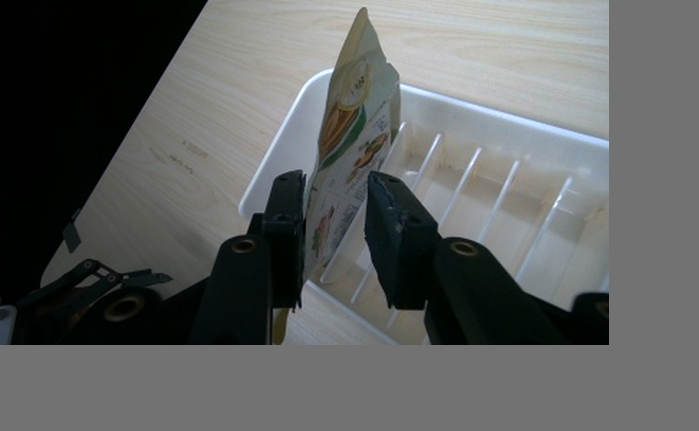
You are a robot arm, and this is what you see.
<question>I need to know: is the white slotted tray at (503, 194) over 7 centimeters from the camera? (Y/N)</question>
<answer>Y</answer>
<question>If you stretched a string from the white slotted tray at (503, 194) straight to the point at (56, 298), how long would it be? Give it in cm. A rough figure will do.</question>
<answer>33</answer>
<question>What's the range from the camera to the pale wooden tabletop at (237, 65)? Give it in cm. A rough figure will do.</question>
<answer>39</answer>
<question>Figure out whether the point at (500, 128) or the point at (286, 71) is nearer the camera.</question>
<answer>point at (500, 128)</answer>
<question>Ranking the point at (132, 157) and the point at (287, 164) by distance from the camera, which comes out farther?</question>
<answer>point at (132, 157)</answer>
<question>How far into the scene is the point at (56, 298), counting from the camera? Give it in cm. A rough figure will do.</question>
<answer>24</answer>
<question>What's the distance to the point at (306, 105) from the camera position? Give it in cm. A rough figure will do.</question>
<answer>23</answer>
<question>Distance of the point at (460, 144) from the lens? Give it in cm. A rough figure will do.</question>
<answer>21</answer>
